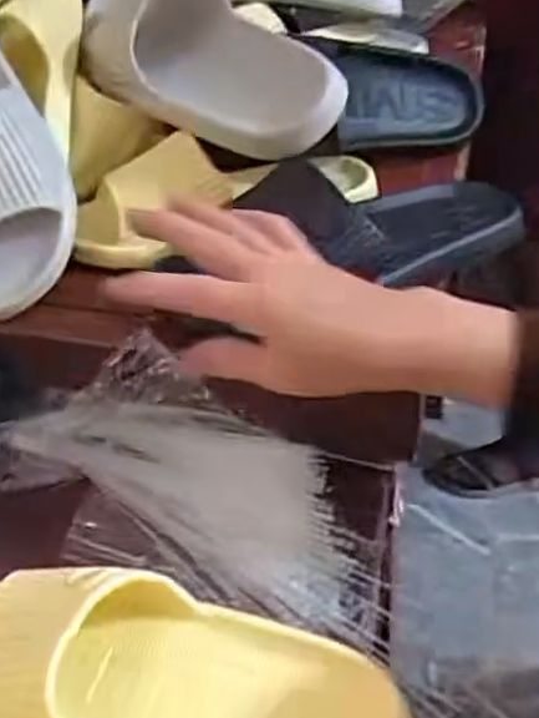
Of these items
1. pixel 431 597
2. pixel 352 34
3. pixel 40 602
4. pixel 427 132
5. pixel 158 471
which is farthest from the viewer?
pixel 431 597

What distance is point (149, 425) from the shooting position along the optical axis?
0.533m

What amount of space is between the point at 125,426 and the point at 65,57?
297 mm

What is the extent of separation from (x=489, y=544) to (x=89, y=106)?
42.40 inches

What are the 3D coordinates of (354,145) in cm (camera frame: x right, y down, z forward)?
(7.2, -18.1, 66.0)

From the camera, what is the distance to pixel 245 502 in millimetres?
482

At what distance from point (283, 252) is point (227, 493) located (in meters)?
0.157

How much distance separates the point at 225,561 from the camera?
458mm

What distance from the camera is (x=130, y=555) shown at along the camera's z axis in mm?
470

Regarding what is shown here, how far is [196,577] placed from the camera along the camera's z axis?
17.75 inches

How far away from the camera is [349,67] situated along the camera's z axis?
24.85 inches

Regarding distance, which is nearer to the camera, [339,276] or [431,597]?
[339,276]

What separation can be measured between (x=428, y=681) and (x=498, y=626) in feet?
0.543

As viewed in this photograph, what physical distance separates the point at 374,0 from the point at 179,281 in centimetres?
47.9

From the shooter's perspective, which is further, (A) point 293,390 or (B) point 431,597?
(B) point 431,597

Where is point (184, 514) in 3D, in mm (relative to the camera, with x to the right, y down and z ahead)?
(-51, 93, 486)

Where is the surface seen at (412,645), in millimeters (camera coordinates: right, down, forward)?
(222, 441, 1273)

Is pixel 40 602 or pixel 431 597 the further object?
pixel 431 597

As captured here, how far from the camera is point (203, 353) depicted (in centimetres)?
41.3

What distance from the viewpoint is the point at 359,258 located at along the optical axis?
1.691ft

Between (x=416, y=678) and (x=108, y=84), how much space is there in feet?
3.218

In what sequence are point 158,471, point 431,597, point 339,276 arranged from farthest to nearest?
point 431,597 → point 158,471 → point 339,276

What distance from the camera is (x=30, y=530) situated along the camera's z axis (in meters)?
0.481
